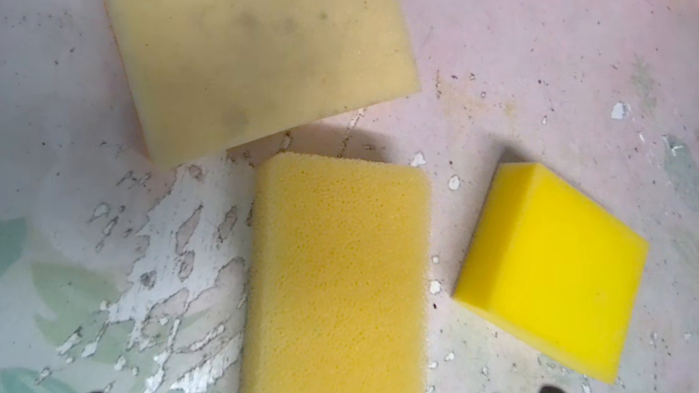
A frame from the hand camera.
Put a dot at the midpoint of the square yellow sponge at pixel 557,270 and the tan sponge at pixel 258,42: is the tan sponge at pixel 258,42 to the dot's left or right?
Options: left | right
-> left
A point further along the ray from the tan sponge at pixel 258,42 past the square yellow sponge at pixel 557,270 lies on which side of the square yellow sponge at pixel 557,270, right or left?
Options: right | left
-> right
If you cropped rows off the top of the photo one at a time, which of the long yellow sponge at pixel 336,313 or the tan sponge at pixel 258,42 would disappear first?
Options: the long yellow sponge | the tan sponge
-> the tan sponge
